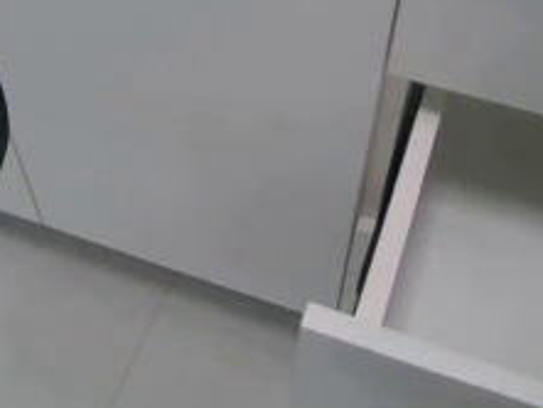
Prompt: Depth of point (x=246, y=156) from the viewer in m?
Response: 0.707 m

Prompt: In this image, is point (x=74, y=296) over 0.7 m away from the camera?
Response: yes

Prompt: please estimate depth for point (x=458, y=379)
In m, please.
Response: 0.477 m

